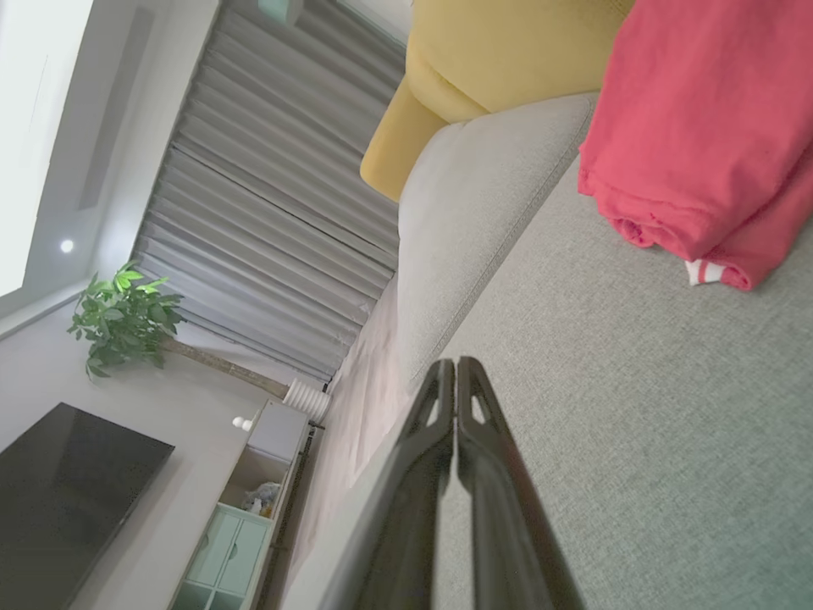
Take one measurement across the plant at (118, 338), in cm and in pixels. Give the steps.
True size: about 71.6 cm
Endpoints: (102, 376), (141, 284)
Size in the image = sqrt((141 - 102)^2 + (376 - 284)^2) = 100 px
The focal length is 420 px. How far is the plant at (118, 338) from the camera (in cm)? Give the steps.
Distance = focal length * true size / size in the image = 420 * 71.6 / 100 = 300.7 cm
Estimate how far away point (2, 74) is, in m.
2.017
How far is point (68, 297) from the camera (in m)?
3.240
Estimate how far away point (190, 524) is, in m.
2.396
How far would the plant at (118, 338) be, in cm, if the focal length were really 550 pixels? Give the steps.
Distance = focal length * true size / size in the image = 550 * 71.6 / 100 = 393.8 cm
